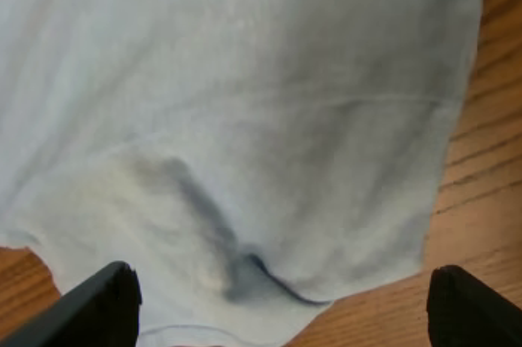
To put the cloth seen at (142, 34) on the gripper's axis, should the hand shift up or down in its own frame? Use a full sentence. In the end effector's frame, the vertical direction toward the cloth seen at (142, 34) is up.
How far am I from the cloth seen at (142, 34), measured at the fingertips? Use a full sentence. From the fingertips, the distance to the cloth seen at (142, 34) comes to 4.8 inches.
